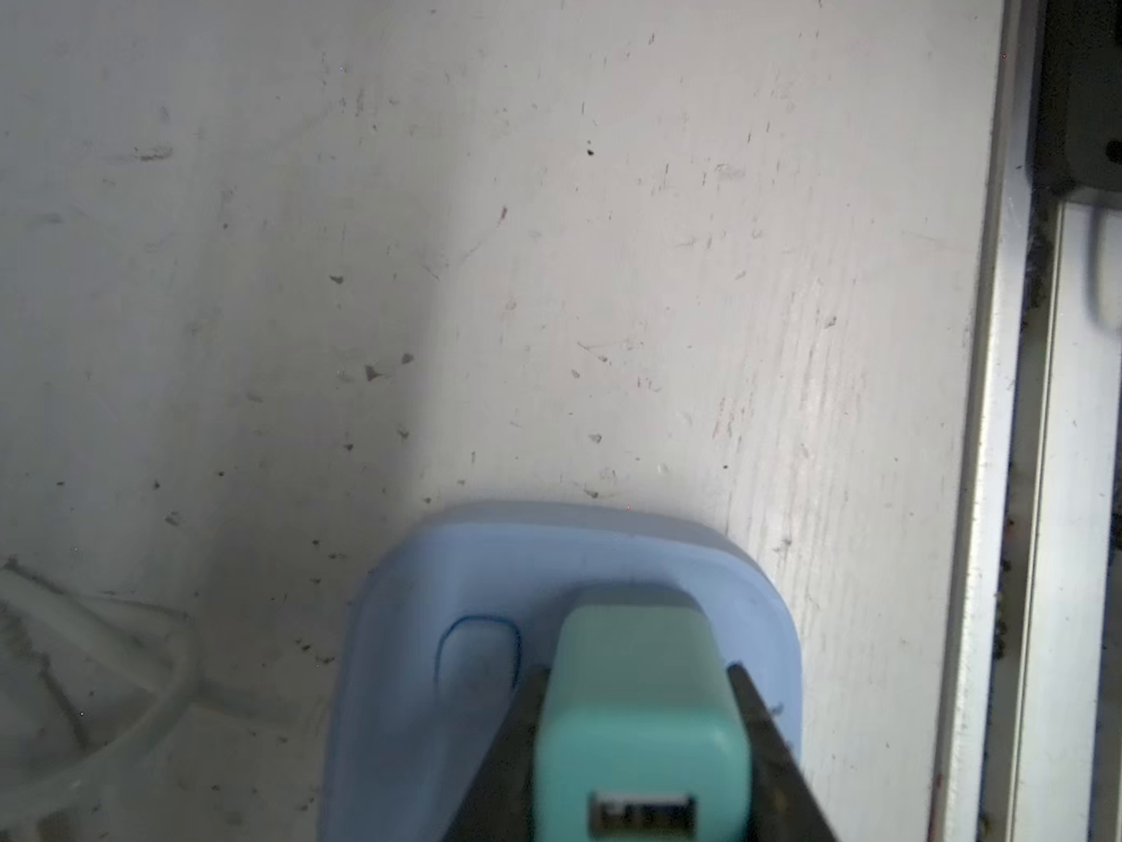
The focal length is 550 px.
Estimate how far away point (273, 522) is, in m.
0.141
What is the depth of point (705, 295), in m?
0.149
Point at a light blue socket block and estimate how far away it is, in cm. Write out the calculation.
Location: (677, 731)
Edge pixels: (538, 731), (745, 731)
Size in pixels = 745 − 538 = 207 px
Actual size ≈ 2.5 cm
Distance from the camera = focal length × actual size ÷ size in pixels = 550 × 2.5 ÷ 207 = 6.6 cm
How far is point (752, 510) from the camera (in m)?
0.146
